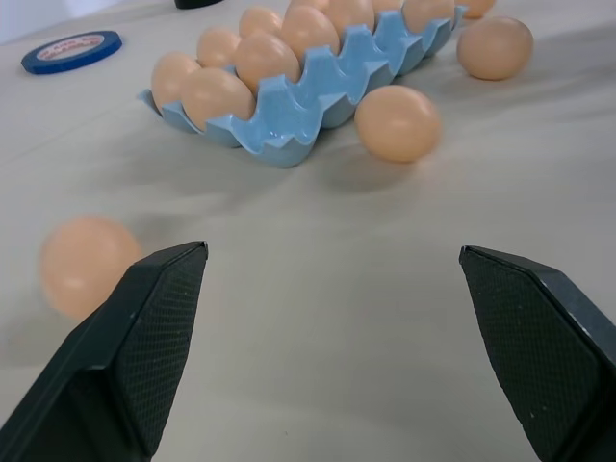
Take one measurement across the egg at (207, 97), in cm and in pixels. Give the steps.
Real span ≈ 4.0 cm
Endpoints: (182, 104), (247, 88)
Span in pixels = sqrt((247 - 182)^2 + (104 - 88)^2) = 67 px
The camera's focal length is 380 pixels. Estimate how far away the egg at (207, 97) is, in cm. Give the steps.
Depth = focal length * real span / span in pixels = 380 * 4.0 / 67 = 22.7 cm
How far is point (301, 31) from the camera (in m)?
0.254
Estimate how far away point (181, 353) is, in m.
0.083
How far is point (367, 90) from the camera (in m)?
0.241
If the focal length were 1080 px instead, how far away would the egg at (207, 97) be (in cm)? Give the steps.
Depth = focal length * real span / span in pixels = 1080 * 4.0 / 67 = 64.5 cm
